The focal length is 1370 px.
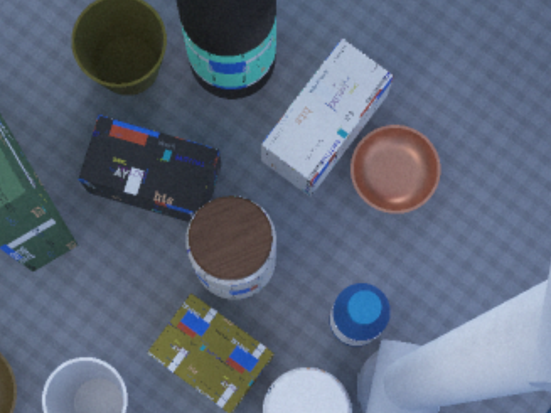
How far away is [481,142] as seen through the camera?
139.0 centimetres

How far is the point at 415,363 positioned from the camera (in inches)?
39.15

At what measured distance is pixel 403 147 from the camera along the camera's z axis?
138.3cm

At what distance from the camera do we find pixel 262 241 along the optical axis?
1222 mm

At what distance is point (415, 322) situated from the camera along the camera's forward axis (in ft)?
4.46

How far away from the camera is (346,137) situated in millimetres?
1310

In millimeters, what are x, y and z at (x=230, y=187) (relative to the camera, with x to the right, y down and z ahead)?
(-46, -18, 1381)

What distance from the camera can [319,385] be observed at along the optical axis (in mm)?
1242

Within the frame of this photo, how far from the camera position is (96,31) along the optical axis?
53.76 inches

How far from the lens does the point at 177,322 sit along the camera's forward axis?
1310 mm
